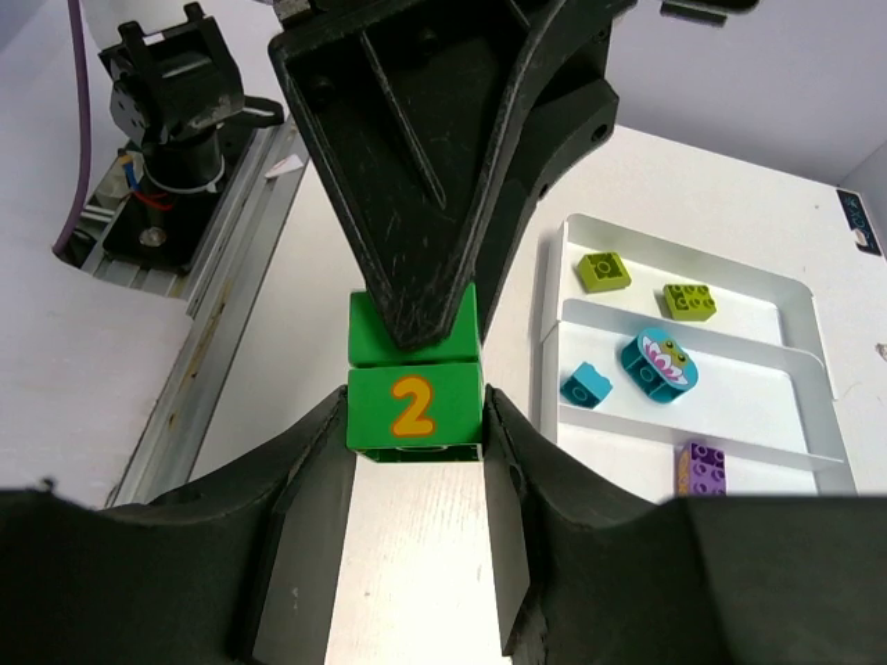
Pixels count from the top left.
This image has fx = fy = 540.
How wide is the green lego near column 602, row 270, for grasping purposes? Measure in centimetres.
4.5 centimetres.
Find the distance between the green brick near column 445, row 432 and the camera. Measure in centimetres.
12.3 centimetres.
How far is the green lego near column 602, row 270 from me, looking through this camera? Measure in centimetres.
52.4 centimetres.
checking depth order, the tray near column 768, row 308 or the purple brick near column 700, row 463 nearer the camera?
The purple brick.
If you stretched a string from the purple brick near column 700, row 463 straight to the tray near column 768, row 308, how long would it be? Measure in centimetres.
23.7 centimetres.
